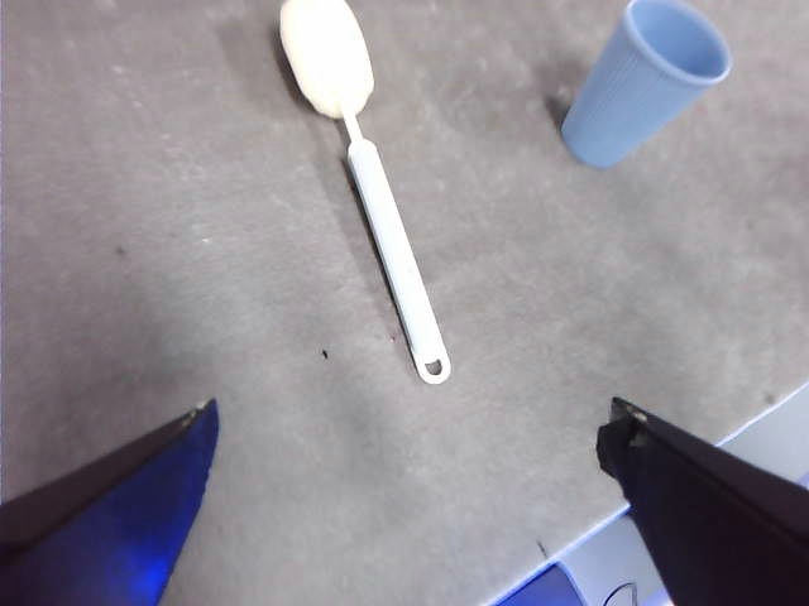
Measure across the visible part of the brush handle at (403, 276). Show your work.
Actual size ≈ 16.3 cm
Edge pixels: (358, 140), (439, 383)
Size in pixels = √((439 - 358)² + (383 - 140)²) = 256 px
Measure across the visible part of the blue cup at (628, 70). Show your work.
Actual size ≈ 6.7 cm
Edge pixels: (607, 44), (667, 120)
Size in pixels = √((667 - 607)² + (120 - 44)²) = 97 px
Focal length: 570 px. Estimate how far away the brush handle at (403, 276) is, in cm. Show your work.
Distance = focal length · actual size / size in pixels = 570 · 16.3 / 256 = 36.3 cm
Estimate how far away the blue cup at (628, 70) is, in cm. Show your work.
Distance = focal length · actual size / size in pixels = 570 · 6.7 / 97 = 39.4 cm
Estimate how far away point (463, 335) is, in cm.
35.3
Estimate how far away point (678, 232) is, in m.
0.46
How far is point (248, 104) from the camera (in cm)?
37.9
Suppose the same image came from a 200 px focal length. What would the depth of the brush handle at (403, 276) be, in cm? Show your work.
Distance = focal length · actual size / size in pixels = 200 · 16.3 / 256 = 12.7 cm
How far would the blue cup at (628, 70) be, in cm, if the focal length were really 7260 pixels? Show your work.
Distance = focal length · actual size / size in pixels = 7260 · 6.7 / 97 = 501.5 cm
